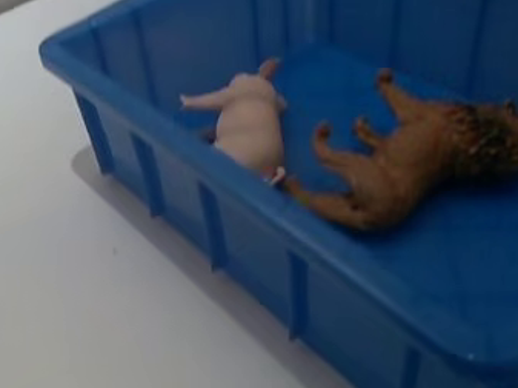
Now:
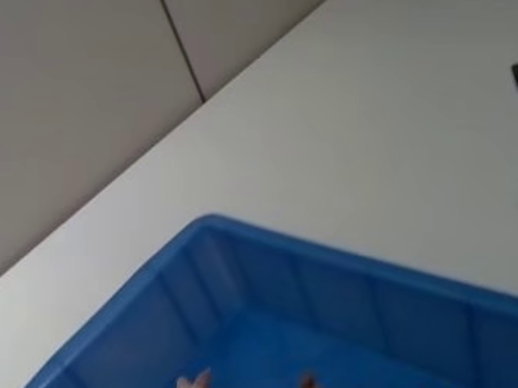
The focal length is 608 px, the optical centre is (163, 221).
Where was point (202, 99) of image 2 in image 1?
out of view
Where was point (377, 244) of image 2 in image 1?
hidden
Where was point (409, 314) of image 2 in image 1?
out of view
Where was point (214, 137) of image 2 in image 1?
out of view
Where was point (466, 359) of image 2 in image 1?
out of view
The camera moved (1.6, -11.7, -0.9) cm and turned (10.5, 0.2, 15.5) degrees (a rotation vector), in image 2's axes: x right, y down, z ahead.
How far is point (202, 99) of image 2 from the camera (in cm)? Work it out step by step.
Match in image 1: out of view, so can't triangulate
Depth ≈ 65.5 cm
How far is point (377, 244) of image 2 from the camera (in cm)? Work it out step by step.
Match in image 1: hidden, so can't triangulate
Depth ≈ 39.0 cm
